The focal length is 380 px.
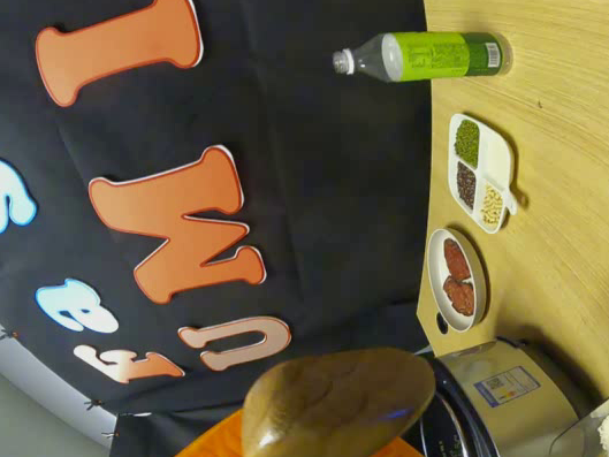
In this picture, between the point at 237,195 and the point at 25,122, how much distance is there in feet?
1.533

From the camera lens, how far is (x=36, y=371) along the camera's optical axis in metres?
0.886

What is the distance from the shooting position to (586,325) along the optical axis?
1.022ft

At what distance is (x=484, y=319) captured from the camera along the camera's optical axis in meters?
0.599

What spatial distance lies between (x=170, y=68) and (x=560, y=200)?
0.604 m

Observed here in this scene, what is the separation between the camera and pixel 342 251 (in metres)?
0.825

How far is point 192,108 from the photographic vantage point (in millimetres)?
583

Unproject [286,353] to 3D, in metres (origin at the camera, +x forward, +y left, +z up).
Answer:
(0.963, 0.048, -0.394)

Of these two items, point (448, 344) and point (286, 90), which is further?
point (448, 344)

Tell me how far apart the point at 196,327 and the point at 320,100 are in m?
0.672

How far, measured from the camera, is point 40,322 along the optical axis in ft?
2.588

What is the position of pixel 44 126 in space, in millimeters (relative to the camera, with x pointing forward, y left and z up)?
(542, 489, 224)

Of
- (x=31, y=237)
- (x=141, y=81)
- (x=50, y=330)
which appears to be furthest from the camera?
(x=50, y=330)

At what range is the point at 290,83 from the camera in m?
0.580

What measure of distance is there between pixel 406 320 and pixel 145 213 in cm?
74.0

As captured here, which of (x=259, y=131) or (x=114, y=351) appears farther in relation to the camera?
(x=114, y=351)

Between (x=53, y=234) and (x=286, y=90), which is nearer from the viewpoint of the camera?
(x=286, y=90)

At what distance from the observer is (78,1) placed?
0.415 metres

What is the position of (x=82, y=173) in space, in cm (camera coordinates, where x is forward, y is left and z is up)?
(61.3, 43.0, 12.4)

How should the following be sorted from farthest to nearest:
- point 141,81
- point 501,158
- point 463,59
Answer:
point 141,81 → point 501,158 → point 463,59

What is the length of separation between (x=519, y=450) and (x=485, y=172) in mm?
400

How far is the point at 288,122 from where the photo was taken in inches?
24.63

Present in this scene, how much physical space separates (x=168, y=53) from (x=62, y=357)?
0.955 m
